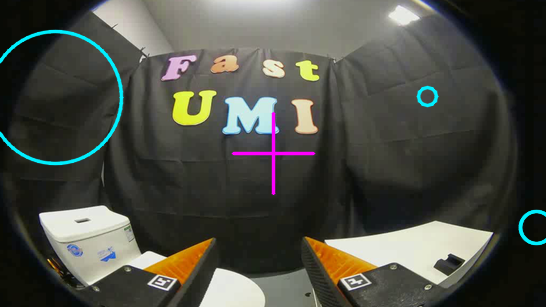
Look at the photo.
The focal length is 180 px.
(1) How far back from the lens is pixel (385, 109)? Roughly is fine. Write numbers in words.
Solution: Ninety-eight centimetres.
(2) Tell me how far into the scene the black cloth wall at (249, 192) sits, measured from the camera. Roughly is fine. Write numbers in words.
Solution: One hundred eight centimetres.
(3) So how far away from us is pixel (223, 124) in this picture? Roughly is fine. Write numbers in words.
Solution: One hundred thirteen centimetres.
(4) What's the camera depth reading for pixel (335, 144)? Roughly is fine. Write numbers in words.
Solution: One hundred twenty-one centimetres.
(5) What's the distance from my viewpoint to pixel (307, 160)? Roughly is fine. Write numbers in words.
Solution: One hundred twenty centimetres.
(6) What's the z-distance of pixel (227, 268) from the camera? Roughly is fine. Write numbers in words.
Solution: Ninety-seven centimetres.
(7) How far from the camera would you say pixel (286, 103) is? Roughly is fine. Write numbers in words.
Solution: One hundred twenty-six centimetres.
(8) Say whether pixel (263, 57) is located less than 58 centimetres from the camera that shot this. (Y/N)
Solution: N.
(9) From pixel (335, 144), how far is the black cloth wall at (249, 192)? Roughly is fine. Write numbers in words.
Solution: Seventy-one centimetres.
